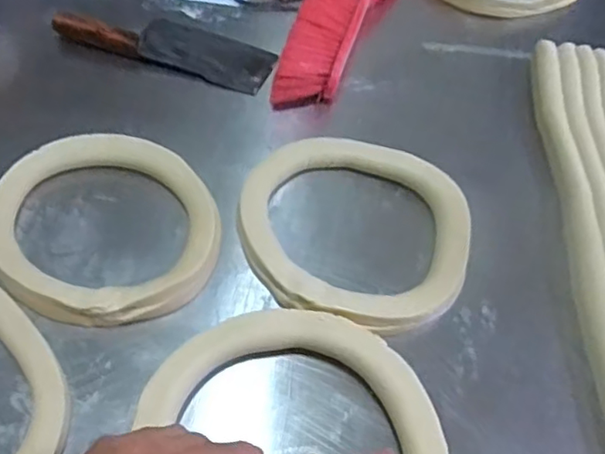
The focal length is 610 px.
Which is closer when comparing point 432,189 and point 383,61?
point 432,189

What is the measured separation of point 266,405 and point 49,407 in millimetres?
171

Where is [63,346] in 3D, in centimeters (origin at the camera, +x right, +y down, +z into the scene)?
(-20.5, 10.2, 49.6)

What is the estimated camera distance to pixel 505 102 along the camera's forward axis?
77.9 centimetres

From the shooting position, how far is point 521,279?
59.8cm

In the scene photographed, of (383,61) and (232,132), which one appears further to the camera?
(383,61)

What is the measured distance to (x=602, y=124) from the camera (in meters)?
0.713

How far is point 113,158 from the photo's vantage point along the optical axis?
0.629 meters

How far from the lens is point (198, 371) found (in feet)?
1.548

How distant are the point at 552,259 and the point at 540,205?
7.4cm

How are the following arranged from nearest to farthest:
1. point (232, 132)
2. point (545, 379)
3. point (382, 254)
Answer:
1. point (545, 379)
2. point (382, 254)
3. point (232, 132)

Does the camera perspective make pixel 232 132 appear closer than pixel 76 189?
No

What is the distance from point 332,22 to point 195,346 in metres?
0.454

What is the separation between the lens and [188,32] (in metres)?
0.815

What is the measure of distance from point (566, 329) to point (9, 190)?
54.5 cm

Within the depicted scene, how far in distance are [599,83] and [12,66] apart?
0.722 meters

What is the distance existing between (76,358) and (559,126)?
57.1 cm

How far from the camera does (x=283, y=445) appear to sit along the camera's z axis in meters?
0.463

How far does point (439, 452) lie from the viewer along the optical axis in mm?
448

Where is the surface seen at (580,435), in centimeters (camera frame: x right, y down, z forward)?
(22.3, 16.9, 50.2)

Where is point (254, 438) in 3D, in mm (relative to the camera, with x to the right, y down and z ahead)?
(-37, 166, 462)

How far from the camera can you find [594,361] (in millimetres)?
543

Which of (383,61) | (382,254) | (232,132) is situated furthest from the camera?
(383,61)
